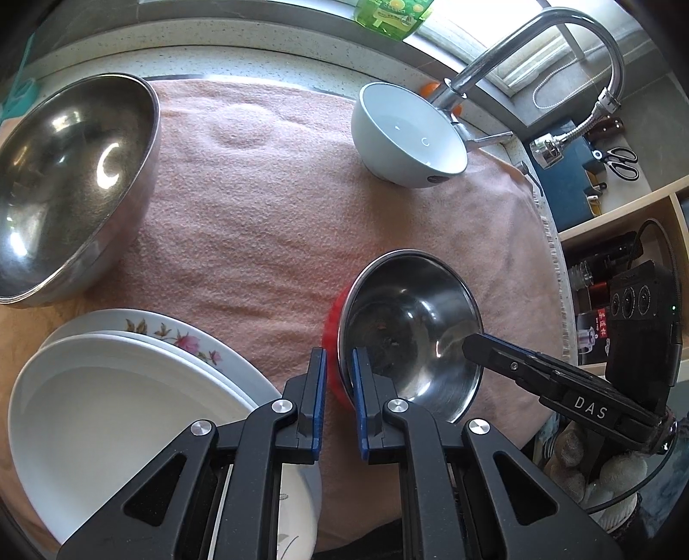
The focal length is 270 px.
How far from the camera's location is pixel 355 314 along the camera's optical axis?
165 millimetres

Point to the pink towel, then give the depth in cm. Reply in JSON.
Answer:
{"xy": [275, 224], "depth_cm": 17.3}

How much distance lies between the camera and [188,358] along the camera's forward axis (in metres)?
0.10

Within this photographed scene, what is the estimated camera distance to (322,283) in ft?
0.59

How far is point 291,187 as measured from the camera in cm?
18.4

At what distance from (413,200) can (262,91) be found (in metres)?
0.18

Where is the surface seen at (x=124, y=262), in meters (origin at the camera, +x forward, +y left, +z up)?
(0.126, 0.135, 0.015)

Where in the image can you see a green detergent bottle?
(392,15)

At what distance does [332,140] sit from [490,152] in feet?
1.38

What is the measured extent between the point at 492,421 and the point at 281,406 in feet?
0.87

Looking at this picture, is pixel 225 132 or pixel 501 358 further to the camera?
pixel 225 132

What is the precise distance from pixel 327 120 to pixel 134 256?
207 mm

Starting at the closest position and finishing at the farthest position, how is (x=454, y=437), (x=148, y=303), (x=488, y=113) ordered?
(x=454, y=437)
(x=148, y=303)
(x=488, y=113)

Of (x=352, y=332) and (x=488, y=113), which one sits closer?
(x=352, y=332)

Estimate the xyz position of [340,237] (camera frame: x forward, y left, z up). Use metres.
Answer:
(0.192, -0.001, 0.036)

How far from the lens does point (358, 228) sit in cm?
20.1

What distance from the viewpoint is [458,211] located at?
0.27 m

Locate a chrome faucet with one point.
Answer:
[502,54]

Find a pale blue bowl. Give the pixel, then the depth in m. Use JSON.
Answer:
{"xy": [409, 133], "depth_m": 0.217}

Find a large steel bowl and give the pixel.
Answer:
(69, 181)

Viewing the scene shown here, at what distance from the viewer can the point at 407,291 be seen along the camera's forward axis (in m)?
0.18

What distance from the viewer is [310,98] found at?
0.723 ft
